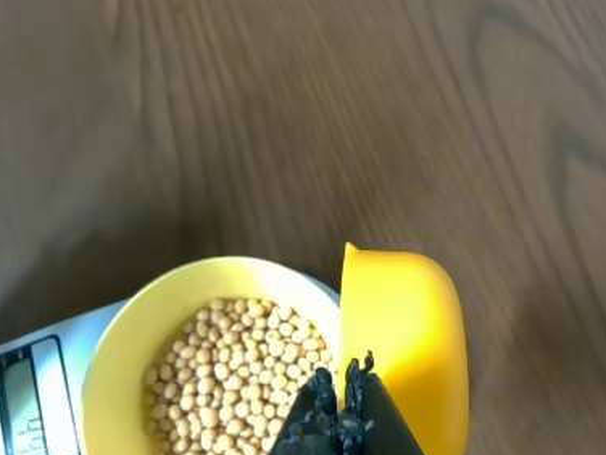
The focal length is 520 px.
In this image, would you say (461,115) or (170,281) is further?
(461,115)

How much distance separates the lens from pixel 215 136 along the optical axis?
13.96 inches

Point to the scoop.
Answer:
(411, 347)

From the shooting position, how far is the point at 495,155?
0.34 metres

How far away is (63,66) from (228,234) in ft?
0.59

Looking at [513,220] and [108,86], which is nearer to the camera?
[513,220]

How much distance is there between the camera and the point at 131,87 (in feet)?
1.22

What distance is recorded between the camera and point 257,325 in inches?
10.14

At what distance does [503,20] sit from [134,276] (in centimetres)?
30.8

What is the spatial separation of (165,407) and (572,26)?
363mm

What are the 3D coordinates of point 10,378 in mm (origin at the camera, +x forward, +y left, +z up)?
(294, 162, -84)

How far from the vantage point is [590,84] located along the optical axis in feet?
1.14

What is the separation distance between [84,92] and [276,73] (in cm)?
13.6

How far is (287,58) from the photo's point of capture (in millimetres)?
371

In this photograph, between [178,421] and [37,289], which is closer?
[178,421]

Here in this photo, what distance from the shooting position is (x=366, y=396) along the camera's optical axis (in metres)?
0.08

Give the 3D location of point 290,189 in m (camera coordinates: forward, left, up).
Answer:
(0.337, 0.007, 0.024)

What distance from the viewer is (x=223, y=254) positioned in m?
0.33
